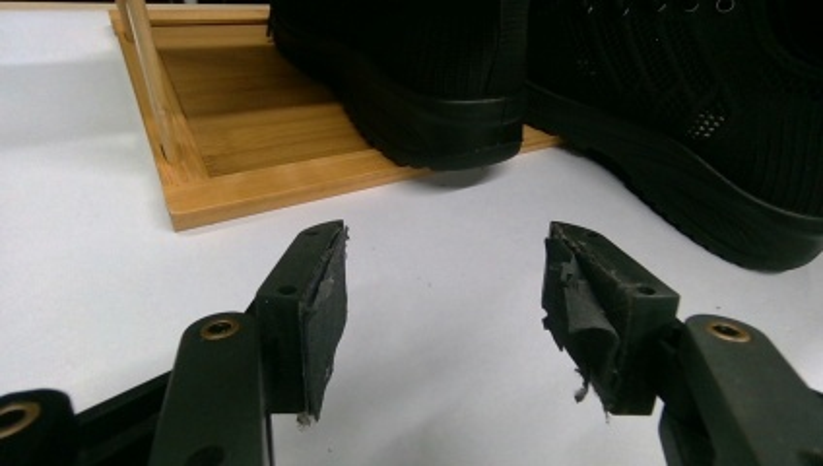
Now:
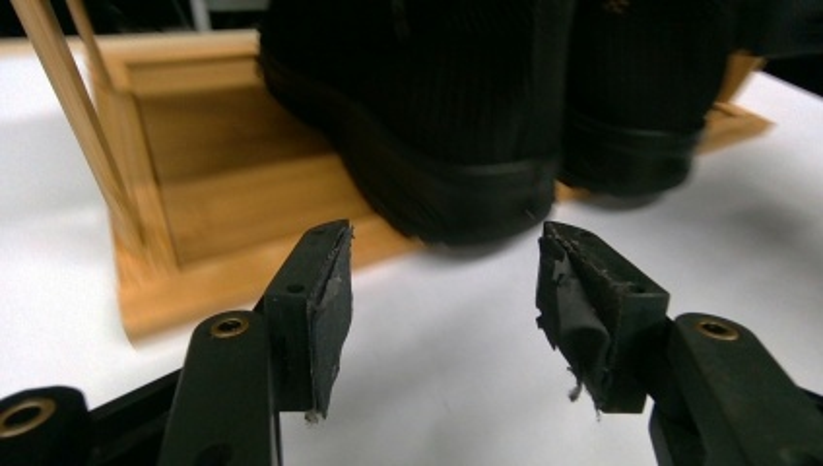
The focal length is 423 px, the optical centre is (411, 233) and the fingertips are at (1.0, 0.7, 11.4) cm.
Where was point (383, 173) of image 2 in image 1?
[379, 110]
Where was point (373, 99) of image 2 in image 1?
[372, 48]
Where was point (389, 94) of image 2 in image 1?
[385, 42]
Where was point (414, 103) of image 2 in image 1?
[406, 48]
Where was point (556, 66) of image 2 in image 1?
[519, 18]
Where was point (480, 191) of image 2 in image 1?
[459, 121]
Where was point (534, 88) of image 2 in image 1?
[502, 34]
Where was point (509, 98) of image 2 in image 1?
[482, 41]
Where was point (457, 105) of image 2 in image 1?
[440, 48]
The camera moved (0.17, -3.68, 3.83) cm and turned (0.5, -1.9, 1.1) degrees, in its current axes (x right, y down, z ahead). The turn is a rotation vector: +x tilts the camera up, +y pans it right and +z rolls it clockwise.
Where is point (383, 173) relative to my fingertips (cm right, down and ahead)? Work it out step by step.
Same point in image 1: (379, 110)
Lens distortion: small
Without the rotation = (379, 110) rotated by (-0.5, 1.9, -1.1) degrees = (391, 115)
Parallax in y = 115 - 173 = -58 px
Pixels from centre = 115 - 233 = -118 px
Depth = (focal length · move down - pixels from centre · move ahead) / parallax = (423 · (-3.68) - (-118) · 3.83) / (-58) = (-1556.64 - (-451.94)) / (-58) = -1104.7 / (-58) = 19.0 cm
Right of the camera = (x - centre x) · depth / focal length = (383 - 411) · 19.0 / 423 = -1.3 cm
Down from the camera = (y - centre y) · depth / focal length = (173 - 233) · 19.0 / 423 = -2.7 cm
From the fingertips = (right, down, depth) - fingertips = (-1.3, -2.7, 19.0) - (1.0, 0.7, 11.4) = (-2.3, -3.4, 7.6) cm
Between the fingers? no
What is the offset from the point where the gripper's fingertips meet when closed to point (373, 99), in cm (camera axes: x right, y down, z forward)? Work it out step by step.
Same point in image 1: (372, 48)
Lens distortion: small
Without the rotation = (372, 48) rotated by (-0.5, 1.9, -1.1) degrees = (383, 54)
Parallax in y = 54 - 99 = -45 px
Pixels from centre = 54 - 233 = -179 px
Depth = (focal length · move down - pixels from centre · move ahead) / parallax = (423 · (-3.68) - (-179) · 3.83) / (-45) = (-1556.64 - (-685.57)) / (-45) = -871.07 / (-45) = 19.4 cm
Right of the camera = (x - centre x) · depth / focal length = (373 - 411) · 19.4 / 423 = -1.7 cm
Down from the camera = (y - centre y) · depth / focal length = (99 - 233) · 19.4 / 423 = -6.1 cm
From the fingertips = (right, down, depth) - fingertips = (-1.7, -6.1, 19.4) - (1.0, 0.7, 11.4) = (-2.7, -6.8, 8.0) cm
Between the fingers? no
